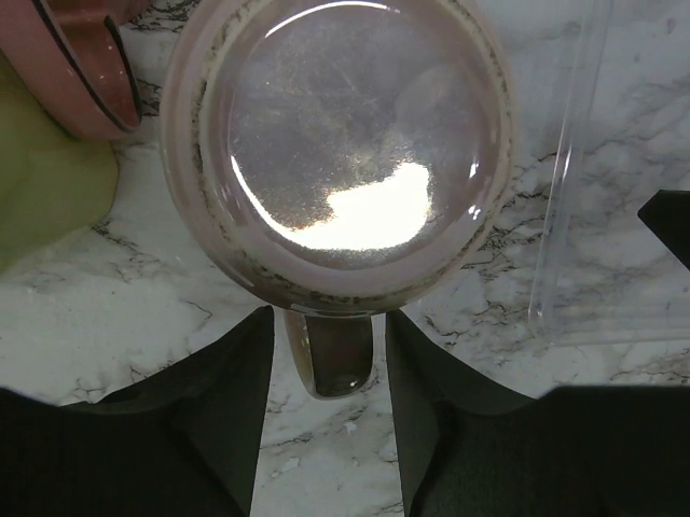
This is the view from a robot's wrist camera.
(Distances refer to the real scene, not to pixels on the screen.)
Euclidean the spot at pixel [189, 103]–the spot at pixel [500, 165] = 72 mm
est. distance the spot at pixel [556, 333] to the spot at pixel [406, 195] = 222 mm
depth at the spot at pixel [500, 165] = 100 mm
depth to the spot at pixel [406, 195] = 97 mm
